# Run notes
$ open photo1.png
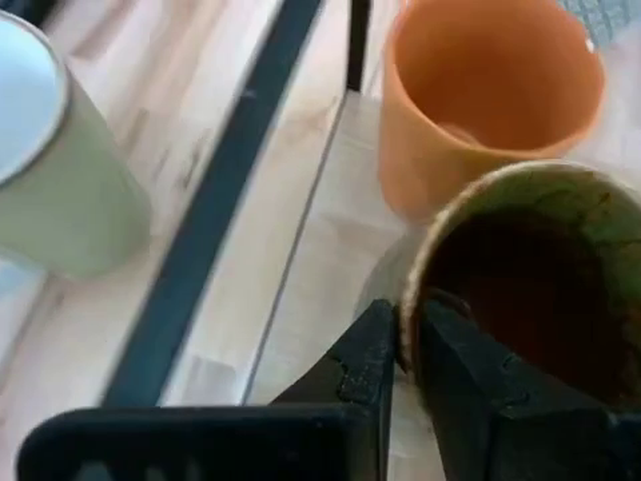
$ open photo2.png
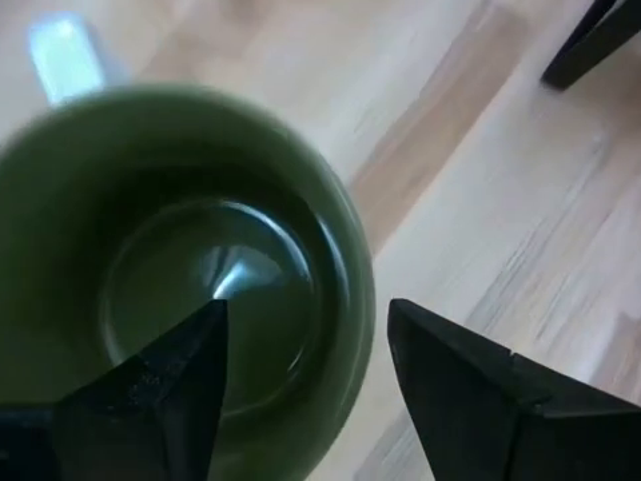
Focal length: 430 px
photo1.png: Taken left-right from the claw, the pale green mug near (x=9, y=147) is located 0.14 m left.
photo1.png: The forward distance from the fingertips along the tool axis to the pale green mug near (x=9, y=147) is 0.06 m.
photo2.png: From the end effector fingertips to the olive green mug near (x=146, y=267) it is 0.07 m.
